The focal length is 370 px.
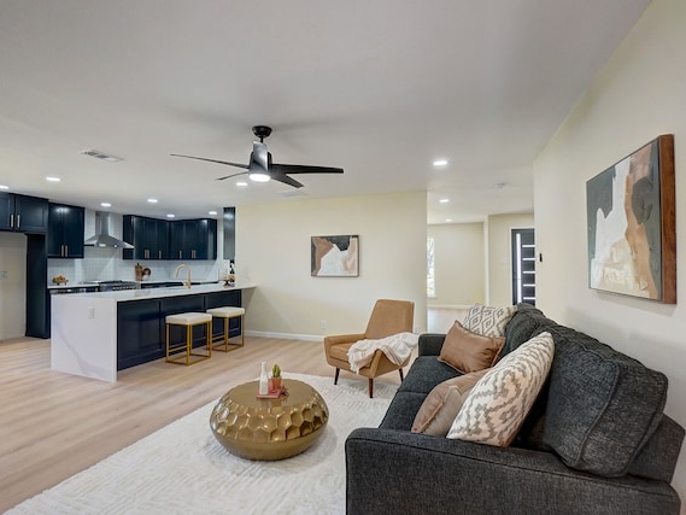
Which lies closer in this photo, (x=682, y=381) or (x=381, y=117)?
(x=682, y=381)

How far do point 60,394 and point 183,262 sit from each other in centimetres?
584

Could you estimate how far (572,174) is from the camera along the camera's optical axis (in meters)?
2.74

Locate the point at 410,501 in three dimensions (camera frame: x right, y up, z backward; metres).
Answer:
(0.23, -0.82, -1.25)

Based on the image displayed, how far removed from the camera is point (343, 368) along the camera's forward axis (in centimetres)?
359

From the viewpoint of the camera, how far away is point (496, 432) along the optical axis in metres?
1.31

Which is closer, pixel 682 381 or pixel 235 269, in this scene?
pixel 682 381

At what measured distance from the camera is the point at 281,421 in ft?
7.36

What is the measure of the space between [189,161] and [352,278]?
3.10 m

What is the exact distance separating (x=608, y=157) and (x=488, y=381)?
61.3 inches

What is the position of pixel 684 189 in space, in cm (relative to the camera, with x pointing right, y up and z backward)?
(129, 26, -144)

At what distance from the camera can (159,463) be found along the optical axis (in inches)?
89.0

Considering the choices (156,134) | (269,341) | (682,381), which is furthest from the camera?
(269,341)

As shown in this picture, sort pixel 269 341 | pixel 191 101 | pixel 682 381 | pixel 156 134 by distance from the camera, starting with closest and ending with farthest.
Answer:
pixel 682 381, pixel 191 101, pixel 156 134, pixel 269 341

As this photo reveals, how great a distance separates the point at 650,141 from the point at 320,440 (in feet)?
8.25

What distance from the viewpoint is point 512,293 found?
8224mm

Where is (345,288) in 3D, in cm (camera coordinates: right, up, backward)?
(3, -52, -607)

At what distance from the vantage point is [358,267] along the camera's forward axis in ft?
19.6

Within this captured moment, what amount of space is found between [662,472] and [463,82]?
2115 millimetres

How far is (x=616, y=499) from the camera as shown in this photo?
3.62 ft

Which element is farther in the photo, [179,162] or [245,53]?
[179,162]

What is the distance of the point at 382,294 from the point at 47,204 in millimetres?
5925

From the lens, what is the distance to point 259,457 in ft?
7.42
